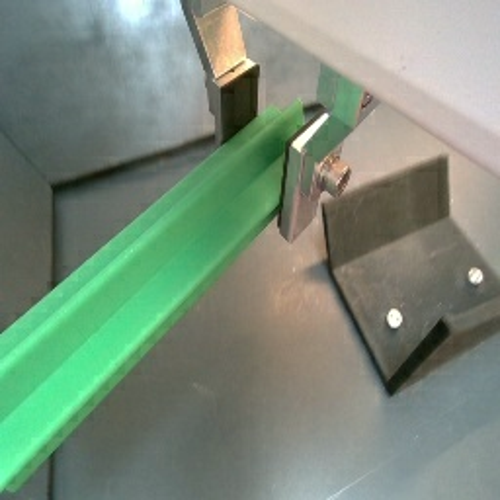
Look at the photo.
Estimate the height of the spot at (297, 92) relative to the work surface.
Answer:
1.8 cm
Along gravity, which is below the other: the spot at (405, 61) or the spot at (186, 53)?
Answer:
the spot at (186, 53)
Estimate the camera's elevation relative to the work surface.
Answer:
20.3 cm
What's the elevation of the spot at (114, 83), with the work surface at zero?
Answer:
4.7 cm
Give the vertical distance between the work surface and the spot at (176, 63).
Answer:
4.9 cm
